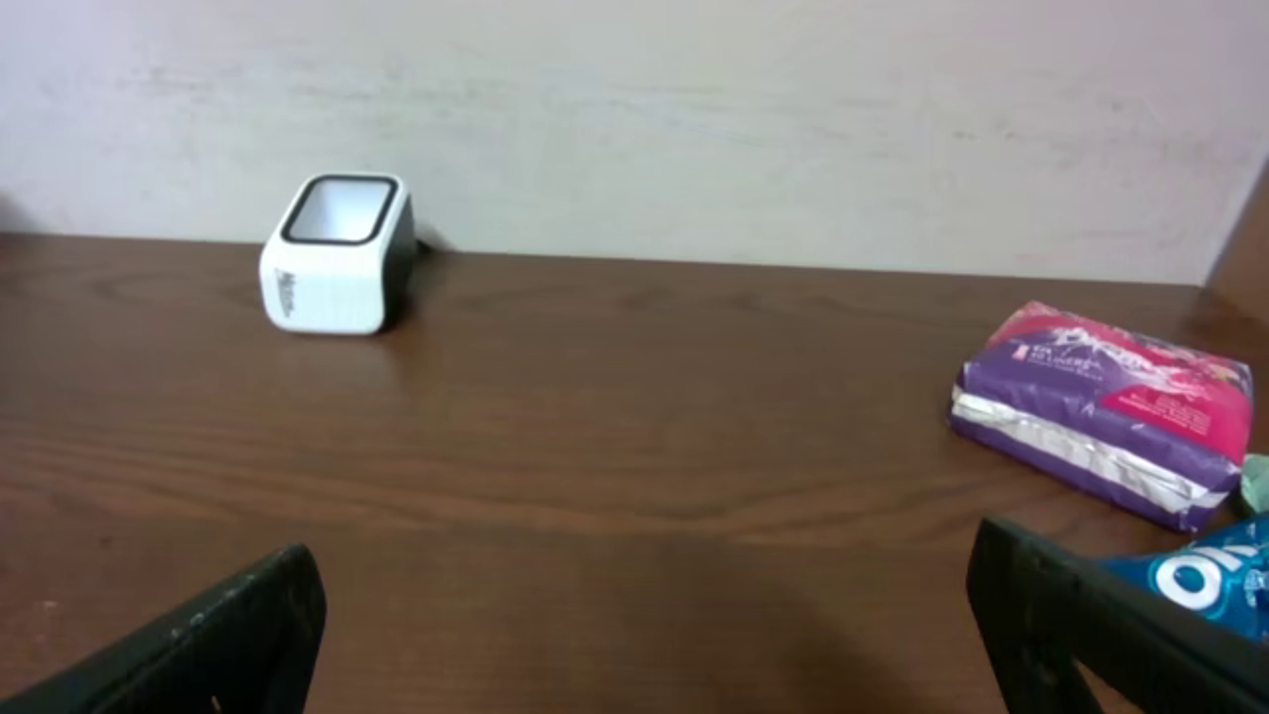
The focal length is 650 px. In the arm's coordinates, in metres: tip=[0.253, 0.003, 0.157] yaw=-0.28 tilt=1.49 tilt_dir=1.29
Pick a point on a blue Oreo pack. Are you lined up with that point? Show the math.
Blue Oreo pack: pixel (1210, 576)
Spot straight below the gripper: below the image
Gap right in the image ≈ 0.248 m
Gap up in the image ≈ 0.124 m
Image right, in the arm's axes = (cos(yaw), sin(yaw)) = (cos(-0.28), sin(-0.28)) = (0.961, -0.276)
Image up, in the arm's axes = (-sin(yaw), cos(yaw)) = (0.276, 0.961)
Move = gap right · image right + gap up · image up = 0.248 · (0.961, -0.276) + 0.124 · (0.276, 0.961) = (0.273, 0.051) m
Goal = tip + move = (0.253, 0.003) + (0.273, 0.051) = (0.526, 0.054) m
Distance to move = √(0.273² + 0.051²) = 0.278 m
Lined up (within 0.02 m)? 0.278 ≥ 0.02, so no
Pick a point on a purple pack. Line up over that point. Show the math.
Purple pack: pixel (1117, 407)
Spot straight below the gripper: below the image
Gap right in the image ≈ 0.261 m
Gap up in the image ≈ 0.217 m
Image right, in the arm's axes = (cos(yaw), sin(yaw)) = (cos(-0.28), sin(-0.28)) = (0.961, -0.276)
Image up, in the arm's axes = (-sin(yaw), cos(yaw)) = (0.276, 0.961)
Move = gap right · image right + gap up · image up = 0.261 · (0.961, -0.276) + 0.217 · (0.276, 0.961) = (0.311, 0.137) m
Goal = tip + move = (0.253, 0.003) + (0.311, 0.137) = (0.564, 0.140) m
Distance to move = √(0.311² + 0.137²) = 0.340 m
Already lined up (within 0.02 m)? 0.340 ≥ 0.02, so no
